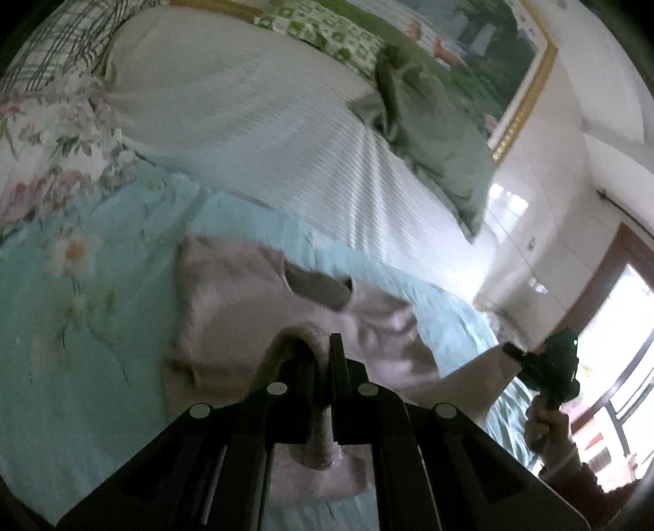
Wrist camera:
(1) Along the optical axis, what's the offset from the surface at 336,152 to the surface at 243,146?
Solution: approx. -0.084 m
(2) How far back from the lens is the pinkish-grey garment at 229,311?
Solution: approx. 0.297 m
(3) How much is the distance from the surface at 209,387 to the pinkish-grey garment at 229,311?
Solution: approx. 0.101 m
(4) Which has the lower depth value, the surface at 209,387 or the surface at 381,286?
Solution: the surface at 209,387
